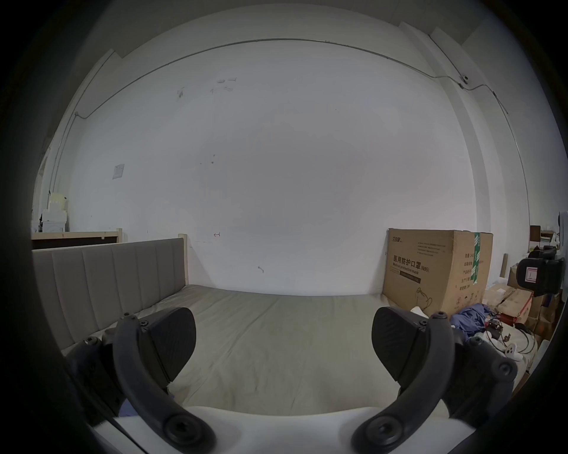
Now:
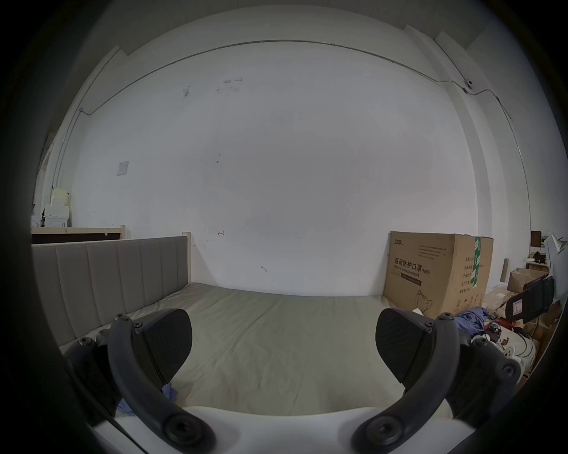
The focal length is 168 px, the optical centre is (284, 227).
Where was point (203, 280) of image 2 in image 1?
[200, 281]
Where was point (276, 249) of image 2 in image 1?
[273, 249]
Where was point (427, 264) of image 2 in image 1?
[426, 261]
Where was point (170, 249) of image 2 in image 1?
[167, 251]
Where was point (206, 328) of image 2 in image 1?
[203, 330]
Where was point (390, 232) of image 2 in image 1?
[389, 230]
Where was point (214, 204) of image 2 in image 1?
[209, 205]
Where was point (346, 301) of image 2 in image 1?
[345, 300]
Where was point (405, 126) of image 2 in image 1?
[401, 123]
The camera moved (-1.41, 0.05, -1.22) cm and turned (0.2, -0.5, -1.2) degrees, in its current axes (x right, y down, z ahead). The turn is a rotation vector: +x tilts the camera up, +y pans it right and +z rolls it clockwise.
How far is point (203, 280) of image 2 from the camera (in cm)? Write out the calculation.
Match in image 1: (200, 281)
Lens distortion: too large to triangulate
Depth by eye ≈ 116.2 cm
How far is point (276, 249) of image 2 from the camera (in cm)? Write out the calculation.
Match in image 1: (273, 249)
Lens distortion: small
Corrected for the turn = (273, 249) rotated by (-0.2, 0.5, 1.2) degrees = (274, 249)
Disparity in x = 274 - 276 = -2 px, too small to triangulate
Depth by eye ≈ 114.4 cm
